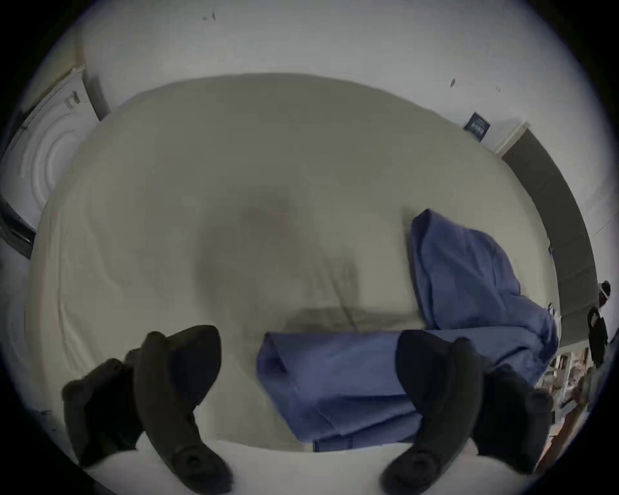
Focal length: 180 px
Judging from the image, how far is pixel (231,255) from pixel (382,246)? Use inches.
approx 6.2 inches

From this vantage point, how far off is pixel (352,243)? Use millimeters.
I'd say 187 millimeters.

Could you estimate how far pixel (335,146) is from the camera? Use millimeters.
About 253 millimeters from the camera.

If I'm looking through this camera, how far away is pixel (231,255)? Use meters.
Depth: 0.163 meters.

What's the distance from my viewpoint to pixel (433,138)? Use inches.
I'd say 13.9 inches.

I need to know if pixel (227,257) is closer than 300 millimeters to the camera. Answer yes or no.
yes

